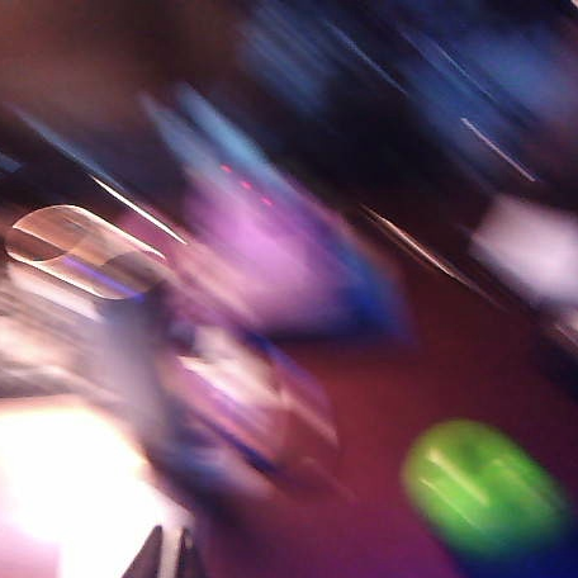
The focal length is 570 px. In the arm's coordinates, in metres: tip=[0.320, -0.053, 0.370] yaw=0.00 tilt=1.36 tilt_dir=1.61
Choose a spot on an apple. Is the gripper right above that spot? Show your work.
Apple: at (484, 487)
Spot straight below the gripper: below the picture
Error right in the picture ≈ 0.119 m
Error up in the picture ≈ 0.146 m
Picture right, in the arm's axes = (cos(yaw), sin(yaw)) = (cos(0.00), sin(0.00)) = (1.000, 0.000)
Picture up, in the arm's axes = (-sin(yaw), cos(yaw)) = (0.000, 1.000)
Move = error right × picture right + error up × picture up = 0.119 × (1.000, 0.000) + 0.146 × (0.000, 1.000) = (0.119, 0.146) m
New position = tip + move = (0.320, -0.053) + (0.119, 0.146) = (0.439, 0.093) m
Distance to move = √(0.119² + 0.146²) = 0.188 m
Lined up (within 0.02 m)? 0.188 ≥ 0.02, so no
